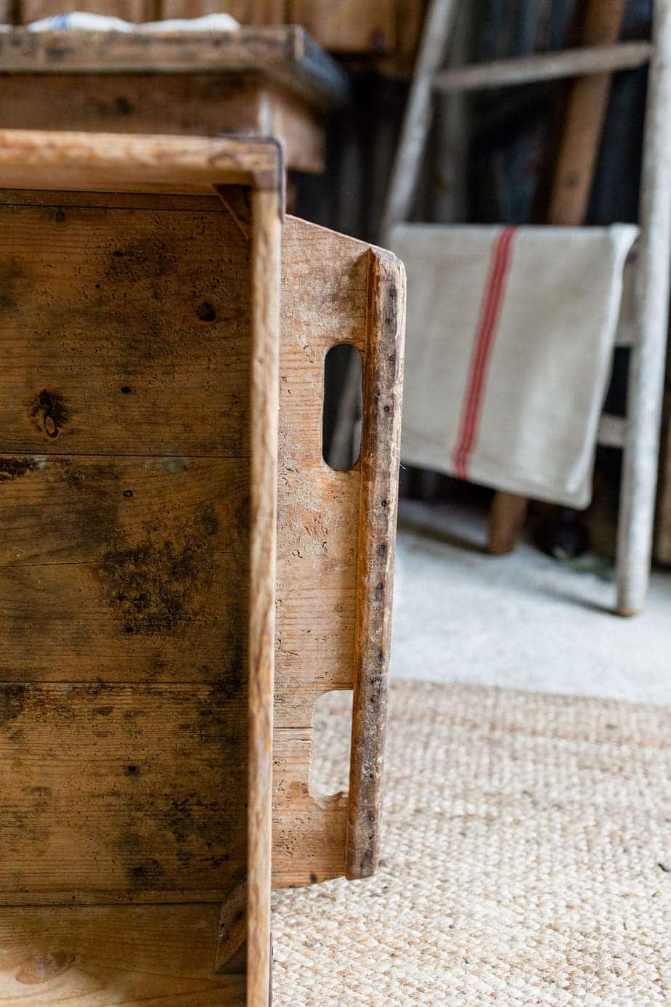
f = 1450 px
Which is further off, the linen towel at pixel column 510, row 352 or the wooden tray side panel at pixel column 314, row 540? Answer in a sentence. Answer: The linen towel is the farther one.
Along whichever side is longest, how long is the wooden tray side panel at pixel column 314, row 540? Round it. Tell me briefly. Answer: Roughly 0.4m at its longest.
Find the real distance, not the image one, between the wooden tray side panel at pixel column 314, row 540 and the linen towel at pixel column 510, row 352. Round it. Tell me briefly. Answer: Just about 0.7m.
